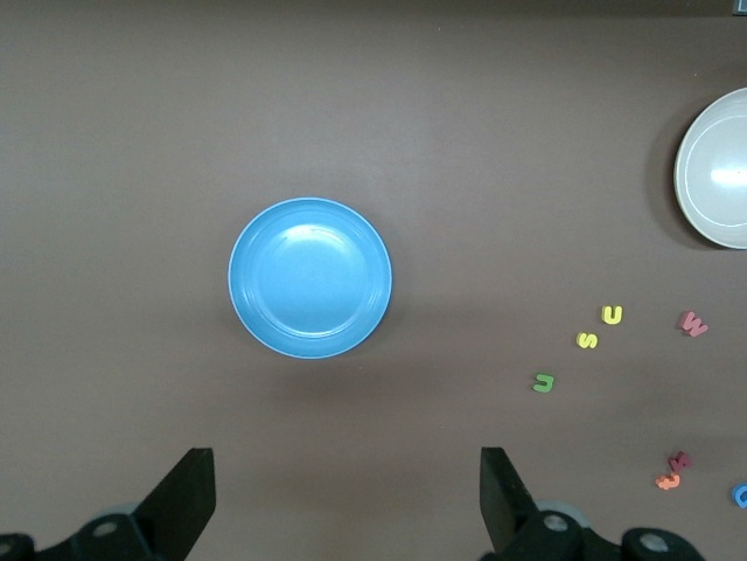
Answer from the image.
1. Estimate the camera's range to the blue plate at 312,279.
56.9 cm
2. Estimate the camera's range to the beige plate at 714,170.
57.4 cm
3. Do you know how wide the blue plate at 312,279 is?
20.1 cm
